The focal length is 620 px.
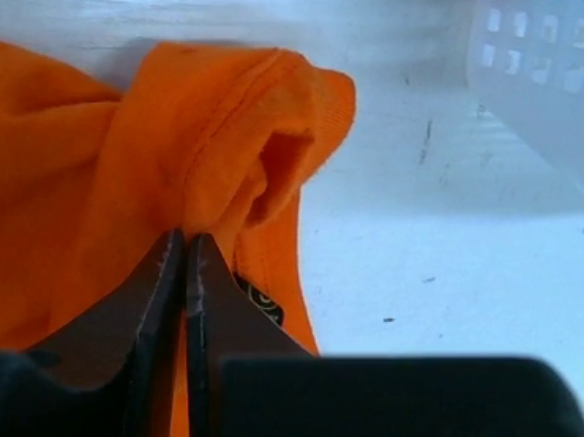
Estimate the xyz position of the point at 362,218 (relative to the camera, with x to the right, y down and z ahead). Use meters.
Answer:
(0.024, 0.000, 0.219)

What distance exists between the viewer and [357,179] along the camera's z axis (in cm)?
21.2

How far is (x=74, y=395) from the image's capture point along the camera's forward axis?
0.04 m

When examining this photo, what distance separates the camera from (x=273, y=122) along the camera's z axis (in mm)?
153

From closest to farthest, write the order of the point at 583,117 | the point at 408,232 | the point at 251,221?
the point at 583,117, the point at 251,221, the point at 408,232

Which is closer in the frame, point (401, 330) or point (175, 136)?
point (175, 136)

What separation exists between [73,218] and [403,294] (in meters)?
0.13

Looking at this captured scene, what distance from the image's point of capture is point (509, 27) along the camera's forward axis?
0.585ft

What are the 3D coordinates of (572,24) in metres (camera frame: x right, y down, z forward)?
(0.065, -0.046, 0.151)

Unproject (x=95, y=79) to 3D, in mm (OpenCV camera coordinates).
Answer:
(-53, -38, 160)

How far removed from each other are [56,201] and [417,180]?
12.4 centimetres

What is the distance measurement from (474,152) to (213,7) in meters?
0.11

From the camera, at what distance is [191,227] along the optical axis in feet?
0.48

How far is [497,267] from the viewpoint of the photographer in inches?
10.09

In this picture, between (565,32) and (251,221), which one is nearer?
(565,32)

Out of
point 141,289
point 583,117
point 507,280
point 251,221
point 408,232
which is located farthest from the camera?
point 507,280

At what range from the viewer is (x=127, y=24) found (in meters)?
0.16

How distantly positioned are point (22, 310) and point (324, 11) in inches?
4.88

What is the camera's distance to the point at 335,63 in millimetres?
192

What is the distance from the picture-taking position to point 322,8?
0.18 m

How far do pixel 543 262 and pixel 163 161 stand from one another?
0.588ft

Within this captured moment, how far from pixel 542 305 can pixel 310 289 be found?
11.3 cm

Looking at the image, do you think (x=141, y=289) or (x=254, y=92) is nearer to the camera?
(x=141, y=289)
